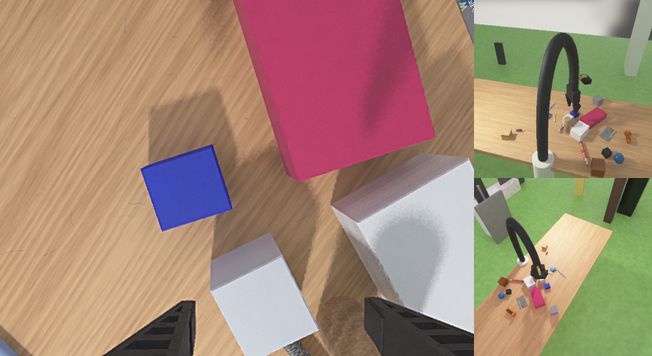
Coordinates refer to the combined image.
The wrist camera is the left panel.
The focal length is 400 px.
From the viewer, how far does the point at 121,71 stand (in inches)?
8.38

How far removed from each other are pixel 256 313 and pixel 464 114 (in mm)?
159

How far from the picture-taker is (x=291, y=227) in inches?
9.02

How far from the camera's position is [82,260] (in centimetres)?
22.5

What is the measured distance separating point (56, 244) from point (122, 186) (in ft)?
0.17

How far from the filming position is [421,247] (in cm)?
18.9

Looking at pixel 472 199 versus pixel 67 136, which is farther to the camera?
pixel 67 136

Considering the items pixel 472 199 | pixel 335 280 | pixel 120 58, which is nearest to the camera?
pixel 472 199

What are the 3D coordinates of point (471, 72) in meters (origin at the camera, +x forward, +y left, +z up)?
(0.224, -0.129, 0.058)

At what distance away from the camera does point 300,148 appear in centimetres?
19.0

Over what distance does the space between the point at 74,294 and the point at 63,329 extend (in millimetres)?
23

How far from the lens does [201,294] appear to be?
23.1cm

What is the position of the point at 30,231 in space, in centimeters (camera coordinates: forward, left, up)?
(22.1, 11.7, -3.0)

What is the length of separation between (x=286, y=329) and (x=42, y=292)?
141mm

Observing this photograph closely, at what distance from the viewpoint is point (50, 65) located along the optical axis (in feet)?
0.69

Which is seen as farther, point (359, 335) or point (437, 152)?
point (437, 152)

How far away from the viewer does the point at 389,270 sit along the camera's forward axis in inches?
7.46

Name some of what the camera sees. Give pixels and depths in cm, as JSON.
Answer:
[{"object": "block", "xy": [260, 298], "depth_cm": 18.8}, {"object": "box", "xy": [335, 80], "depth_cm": 18.7}]
